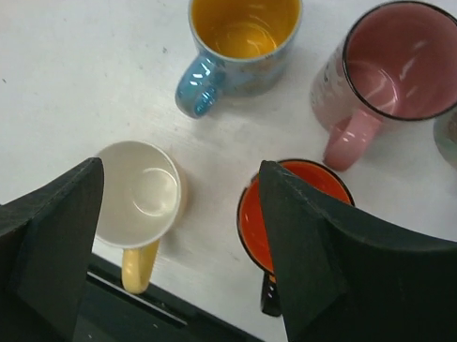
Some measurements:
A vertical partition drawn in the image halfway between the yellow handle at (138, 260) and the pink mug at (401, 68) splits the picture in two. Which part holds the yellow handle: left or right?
Left.
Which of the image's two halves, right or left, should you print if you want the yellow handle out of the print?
Right.
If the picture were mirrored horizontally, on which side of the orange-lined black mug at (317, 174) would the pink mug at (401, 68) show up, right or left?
Left.
